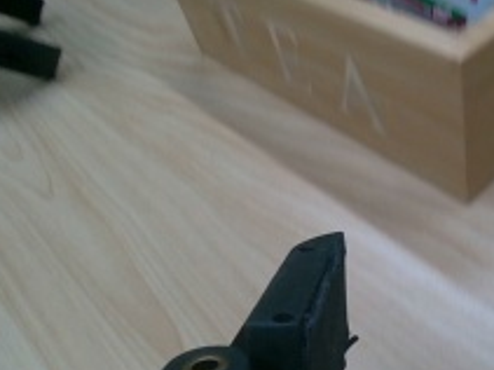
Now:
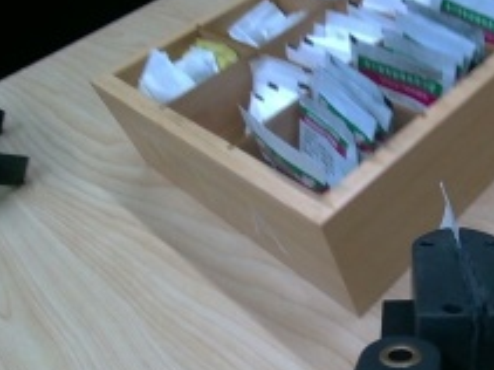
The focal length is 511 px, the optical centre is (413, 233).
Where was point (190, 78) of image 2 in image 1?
out of view
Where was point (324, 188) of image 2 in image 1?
[461, 21]
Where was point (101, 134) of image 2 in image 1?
[147, 24]
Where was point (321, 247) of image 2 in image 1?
[450, 97]
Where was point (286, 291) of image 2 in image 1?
[376, 177]
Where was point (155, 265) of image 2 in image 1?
[218, 149]
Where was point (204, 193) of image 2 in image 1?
[278, 70]
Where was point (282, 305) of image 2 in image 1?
[372, 191]
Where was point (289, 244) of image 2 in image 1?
[390, 113]
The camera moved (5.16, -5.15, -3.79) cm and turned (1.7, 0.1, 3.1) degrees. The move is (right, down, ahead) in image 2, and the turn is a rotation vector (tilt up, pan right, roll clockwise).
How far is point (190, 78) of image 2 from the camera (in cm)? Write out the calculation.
Match in image 1: out of view, so can't triangulate
Depth: about 33.0 cm
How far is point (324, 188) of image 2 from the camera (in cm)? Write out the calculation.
Match in image 1: (461, 21)
Lens distortion: small
Corrected for the turn = (461, 21) rotated by (-1.7, -0.1, -3.1) degrees = (449, 36)
Disparity in y = 36 - 188 = -152 px
Pixels from centre = 36 - 233 = -197 px
Depth = (focal length * move down - pixels from centre * move ahead) / disparity = (511 * (-5.15) - (-197) * (-3.79)) / (-152) = (-2631.65 - 746.63) / (-152) = -3378.28 / (-152) = 22.2 cm
